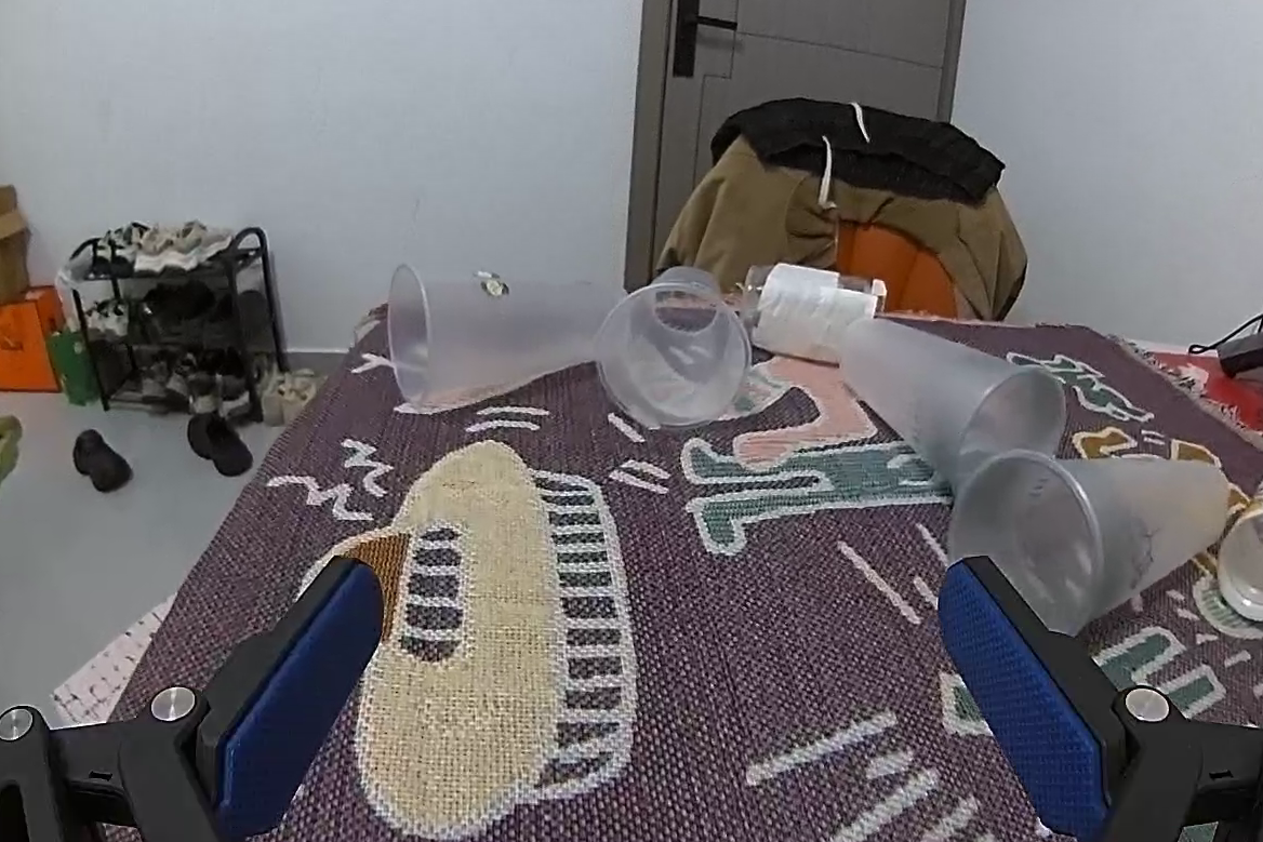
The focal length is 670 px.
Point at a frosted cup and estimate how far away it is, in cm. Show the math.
Position in the image: (462, 339)
Edges: (496, 394), (507, 280)
Size in pixels = sqrt((507 - 496)^2 + (394 - 280)^2) = 115 px
Actual size ≈ 7.0 cm
Depth = focal length * actual size / size in pixels = 670 * 7.0 / 115 = 40.8 cm
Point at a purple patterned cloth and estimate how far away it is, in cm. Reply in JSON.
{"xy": [660, 744], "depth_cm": 20.2}
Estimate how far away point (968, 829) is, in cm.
16.6
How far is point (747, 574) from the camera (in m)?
0.283
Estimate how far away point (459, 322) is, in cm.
36.6
